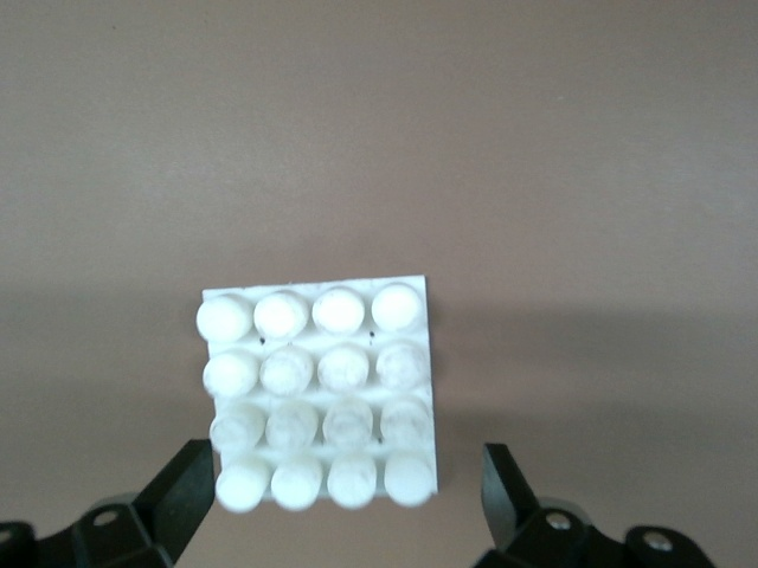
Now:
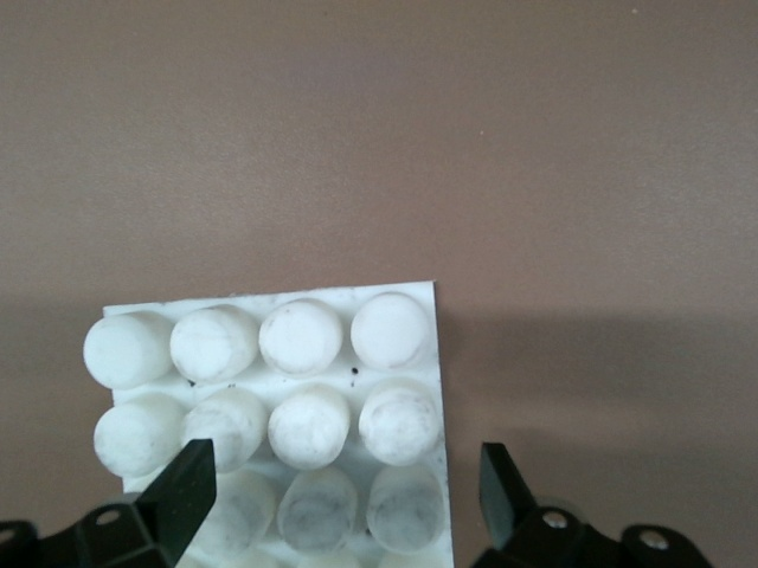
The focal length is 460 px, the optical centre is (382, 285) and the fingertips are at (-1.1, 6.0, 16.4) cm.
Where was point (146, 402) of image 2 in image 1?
[236, 353]
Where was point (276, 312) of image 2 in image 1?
[323, 296]
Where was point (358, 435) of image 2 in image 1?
[375, 373]
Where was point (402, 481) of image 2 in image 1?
[403, 402]
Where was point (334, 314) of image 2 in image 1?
[360, 297]
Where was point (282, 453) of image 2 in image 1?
[327, 385]
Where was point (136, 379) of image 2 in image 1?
[229, 338]
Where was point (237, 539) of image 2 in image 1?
[297, 439]
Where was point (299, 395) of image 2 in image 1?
[338, 349]
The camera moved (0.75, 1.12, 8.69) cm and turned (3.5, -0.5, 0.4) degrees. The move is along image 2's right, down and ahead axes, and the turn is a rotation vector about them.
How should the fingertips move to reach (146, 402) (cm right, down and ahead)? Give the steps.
Same point in image 1: (236, 353)
Lens distortion: small
Corrected for the turn = (236, 353) rotated by (-3.5, 0.5, -0.4) degrees = (239, 383)
Disparity in x = 239 - 146 = 93 px
Pixels from centre = 239 - 382 = -143 px
Depth = (focal length * move right - pixels from centre * move ahead) / disparity = (460 * 0.75 - (-143) * 8.69) / 93 = (345 - (-1242.67)) / 93 = 1587.67 / 93 = 17.1 cm
Right of the camera = (x - centre x) * depth / focal length = (146 - 382) * 17.1 / 460 = -8.8 cm
Down from the camera = (y - centre y) * depth / focal length = (402 - 285) * 17.1 / 460 = 4.3 cm
Offset = (right, down, depth) - fingertips = (-8.8, 4.3, 17.1) - (-1.1, 6.0, 16.4) = (-7.7, -1.7, 0.7) cm
Between the fingers? no
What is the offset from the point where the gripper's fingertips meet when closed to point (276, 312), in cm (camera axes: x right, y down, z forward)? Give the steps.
Same point in image 1: (323, 296)
Lens distortion: small
Corrected for the turn = (323, 296) rotated by (-3.5, 0.5, -0.4) degrees = (327, 325)
Disparity in x = 327 - 276 = 51 px
Pixels from centre = 327 - 382 = -55 px
Depth = (focal length * move right - pixels from centre * move ahead) / disparity = (460 * 0.75 - (-55) * 8.69) / 51 = (345 - (-477.95)) / 51 = 822.95 / 51 = 16.1 cm
Right of the camera = (x - centre x) * depth / focal length = (276 - 382) * 16.1 / 460 = -3.7 cm
Down from the camera = (y - centre y) * depth / focal length = (312 - 285) * 16.1 / 460 = 0.9 cm
Offset = (right, down, depth) - fingertips = (-3.7, 0.9, 16.1) - (-1.1, 6.0, 16.4) = (-2.6, -5.1, -0.3) cm
Between the fingers? no
